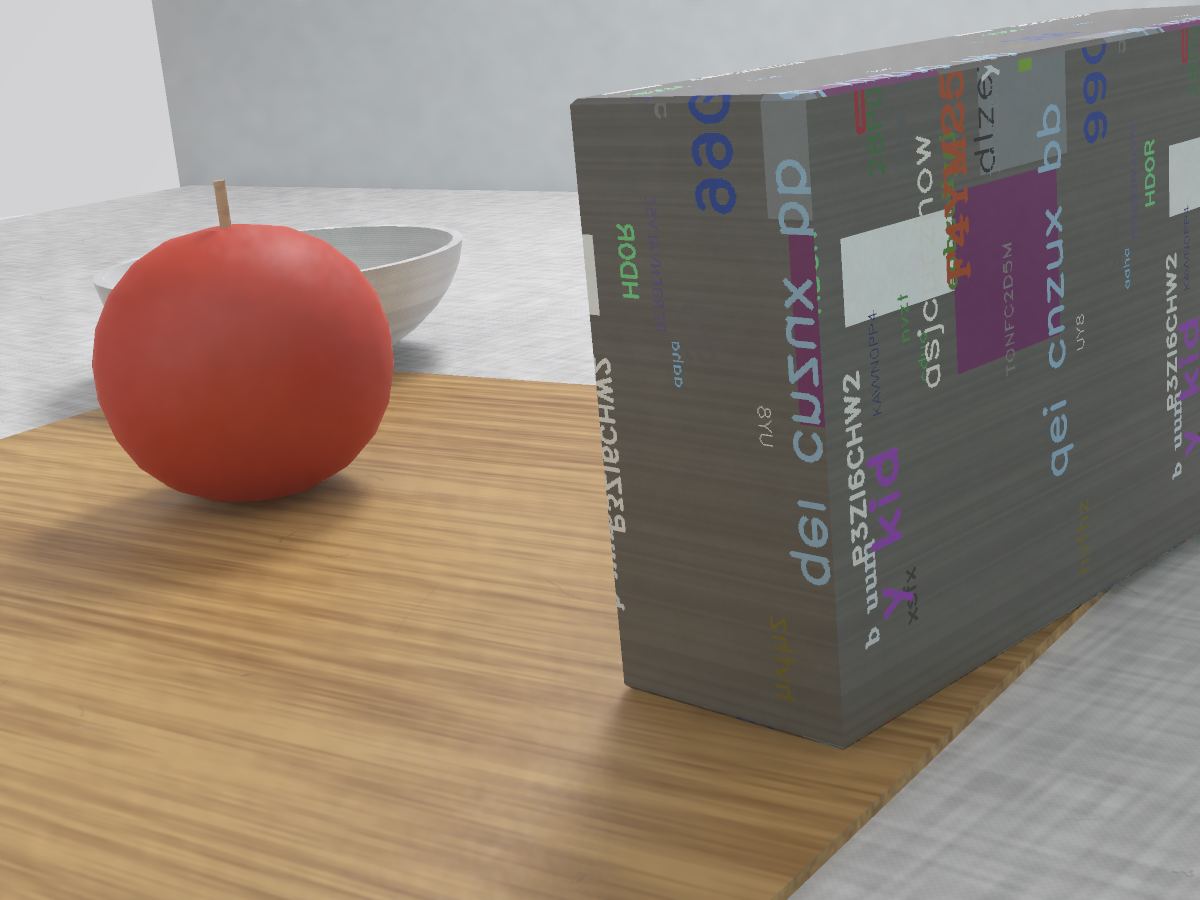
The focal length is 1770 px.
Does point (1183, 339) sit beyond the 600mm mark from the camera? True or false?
False
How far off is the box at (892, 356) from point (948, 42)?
80mm
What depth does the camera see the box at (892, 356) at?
Approximately 240mm.
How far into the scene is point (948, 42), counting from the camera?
It's 296mm away.
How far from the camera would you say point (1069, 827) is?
222mm or so.
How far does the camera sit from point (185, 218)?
Maybe 941mm.
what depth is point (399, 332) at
Somewhere near 515mm.
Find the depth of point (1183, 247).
Maybe 297mm.
